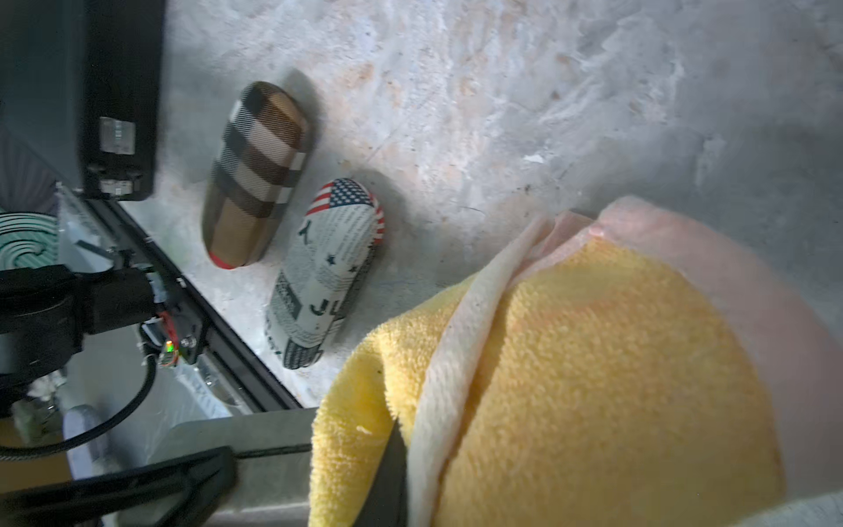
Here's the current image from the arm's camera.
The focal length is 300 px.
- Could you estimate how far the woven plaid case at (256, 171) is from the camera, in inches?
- 9.0in
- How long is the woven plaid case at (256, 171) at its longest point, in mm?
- 155mm
